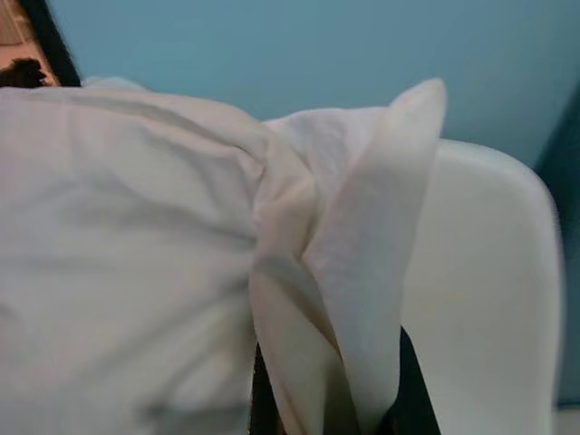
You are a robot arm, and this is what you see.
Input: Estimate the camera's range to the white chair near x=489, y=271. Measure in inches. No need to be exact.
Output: Its depth is about 13 inches.
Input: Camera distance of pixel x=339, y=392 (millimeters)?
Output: It's about 64 millimeters away.
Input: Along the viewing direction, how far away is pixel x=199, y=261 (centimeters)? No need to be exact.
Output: Close to 10 centimeters.
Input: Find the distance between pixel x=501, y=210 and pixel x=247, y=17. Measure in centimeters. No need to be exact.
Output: It's about 25 centimeters.
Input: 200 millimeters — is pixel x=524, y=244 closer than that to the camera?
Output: nope
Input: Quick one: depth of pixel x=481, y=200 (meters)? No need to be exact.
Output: I'd estimate 0.31 meters.
